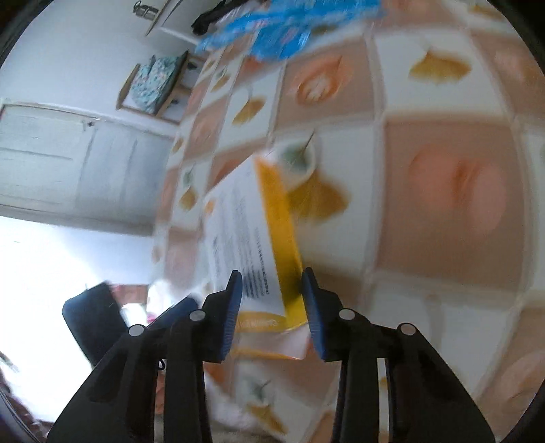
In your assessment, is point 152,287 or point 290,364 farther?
point 152,287

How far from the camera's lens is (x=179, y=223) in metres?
0.267

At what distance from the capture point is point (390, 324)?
0.085 meters

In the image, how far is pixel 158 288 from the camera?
301 mm

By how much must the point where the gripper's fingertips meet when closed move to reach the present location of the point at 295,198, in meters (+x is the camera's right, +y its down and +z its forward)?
(0.016, -0.055, 0.012)

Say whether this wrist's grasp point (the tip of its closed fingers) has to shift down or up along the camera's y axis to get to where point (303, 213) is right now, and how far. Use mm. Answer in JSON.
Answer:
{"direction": "up", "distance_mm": 44}

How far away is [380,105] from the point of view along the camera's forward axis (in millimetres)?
103

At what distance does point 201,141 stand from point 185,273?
17.6cm

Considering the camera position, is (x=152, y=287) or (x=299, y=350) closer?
(x=299, y=350)

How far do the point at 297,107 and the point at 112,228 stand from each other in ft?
5.278

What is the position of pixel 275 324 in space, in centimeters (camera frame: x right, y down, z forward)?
(0.3, 6.0, 11.7)

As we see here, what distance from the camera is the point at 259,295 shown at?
12.1 cm

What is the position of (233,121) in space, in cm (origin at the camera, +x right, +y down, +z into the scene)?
(-4.2, -11.7, 21.4)

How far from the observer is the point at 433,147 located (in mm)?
80

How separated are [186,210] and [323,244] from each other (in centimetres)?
19.8

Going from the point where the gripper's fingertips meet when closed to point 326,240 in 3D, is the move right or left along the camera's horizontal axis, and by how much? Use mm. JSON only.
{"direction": "right", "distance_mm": 32}

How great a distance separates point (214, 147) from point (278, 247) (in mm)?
173

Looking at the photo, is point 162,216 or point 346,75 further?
point 162,216

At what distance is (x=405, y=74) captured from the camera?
0.089 meters

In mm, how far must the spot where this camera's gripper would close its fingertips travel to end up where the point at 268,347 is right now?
54

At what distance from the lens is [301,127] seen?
14.5 cm

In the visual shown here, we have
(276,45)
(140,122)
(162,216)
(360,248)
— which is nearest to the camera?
(360,248)

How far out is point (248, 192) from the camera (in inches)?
5.09

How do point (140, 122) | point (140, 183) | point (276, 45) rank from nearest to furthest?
point (276, 45) → point (140, 122) → point (140, 183)

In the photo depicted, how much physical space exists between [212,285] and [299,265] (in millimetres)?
111

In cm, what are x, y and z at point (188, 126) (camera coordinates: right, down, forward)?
(-13.9, -16.7, 31.1)

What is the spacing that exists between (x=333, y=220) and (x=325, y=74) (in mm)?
121
